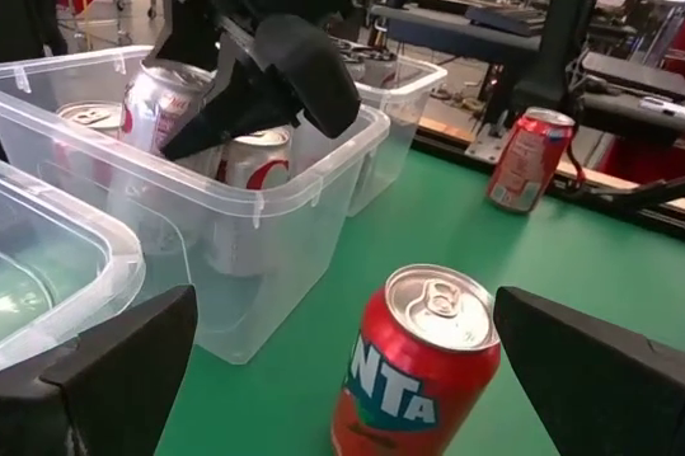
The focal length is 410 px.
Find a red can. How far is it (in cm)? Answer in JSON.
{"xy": [425, 360], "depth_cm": 16.7}
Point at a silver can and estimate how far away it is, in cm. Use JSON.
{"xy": [162, 215], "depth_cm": 23.3}
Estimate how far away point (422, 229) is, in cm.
46.3
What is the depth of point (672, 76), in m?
1.101
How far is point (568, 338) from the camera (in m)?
0.081
